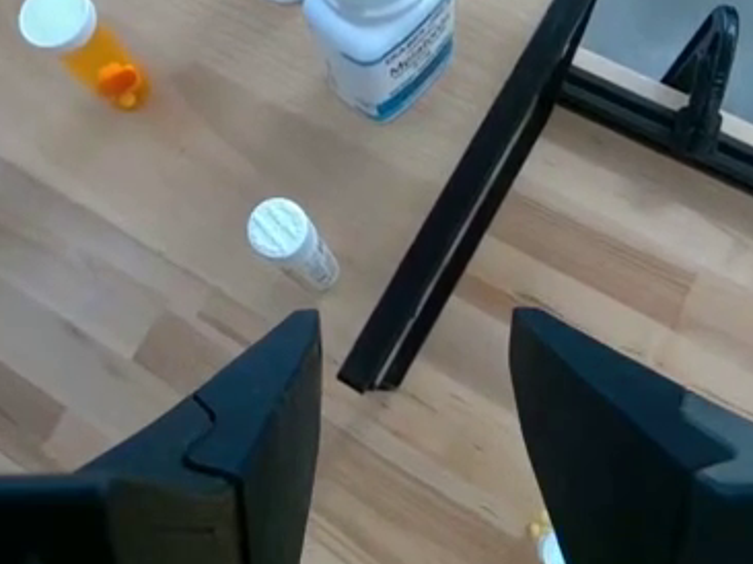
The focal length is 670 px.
Query: In the camera on the hand, the white lid located at column 58, row 15 is how much up or down from the gripper center line? Report lengths in inches.
Result: 1.6 inches up.
Query: Camera view: the white-capped vial located at column 289, row 241 left or right of the gripper?
Result: Left, no doubt.
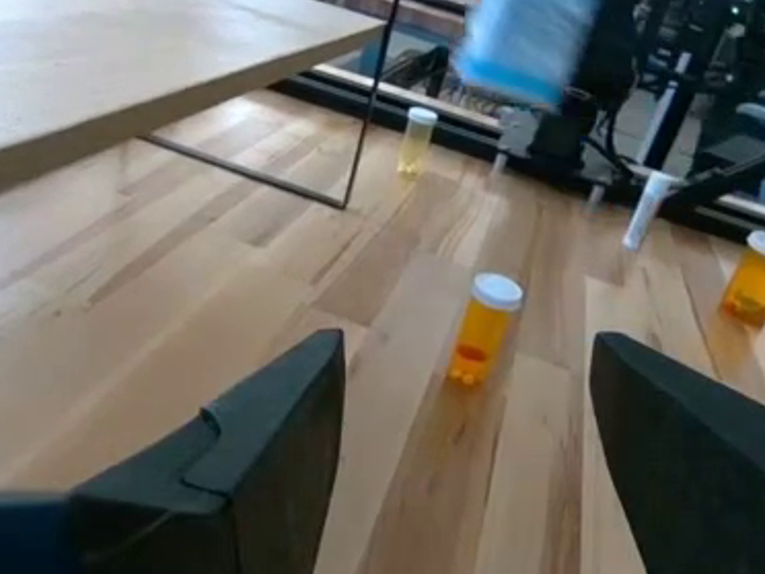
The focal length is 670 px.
Query: In the camera on the hand, the blue bottle is how much up or down from the gripper center line? Report lengths in inches.
Result: 2.0 inches up.
Query: Camera view: the blue bottle left or right of the gripper?
Result: Right, no doubt.
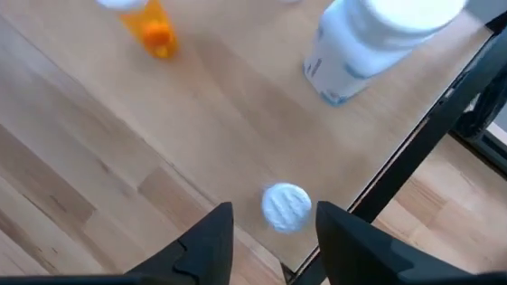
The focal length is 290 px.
Query: In the camera on the hand, the slim translucent white bottle located at column 370, row 32 is how much up or down from the gripper center line? Report lengths in inches.
Result: 2.5 inches up.
Query: Camera view: the slim translucent white bottle located at column 370, row 32 left or right of the gripper?
Result: Right, no doubt.
